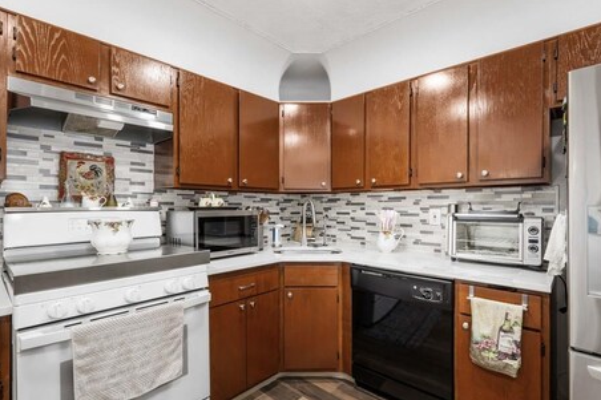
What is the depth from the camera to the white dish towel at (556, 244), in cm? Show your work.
Edges: (558, 214), (557, 275)
Physical size across the view ≈ 30.6 cm
Apparent size = sqrt((558 - 557)^2 + (275 - 214)^2) = 61 px
Focal length ≈ 330 px
Depth = focal length * physical size / apparent size = 330 * 30.6 / 61 = 165.5 cm
